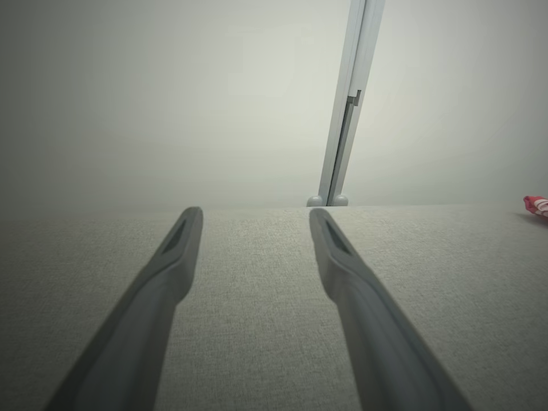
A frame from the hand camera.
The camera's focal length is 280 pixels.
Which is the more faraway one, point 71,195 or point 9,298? point 71,195
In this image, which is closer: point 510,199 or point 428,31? point 428,31
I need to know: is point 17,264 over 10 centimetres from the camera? yes
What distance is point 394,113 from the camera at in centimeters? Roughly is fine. 64 centimetres
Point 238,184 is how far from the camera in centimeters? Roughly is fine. 67 centimetres
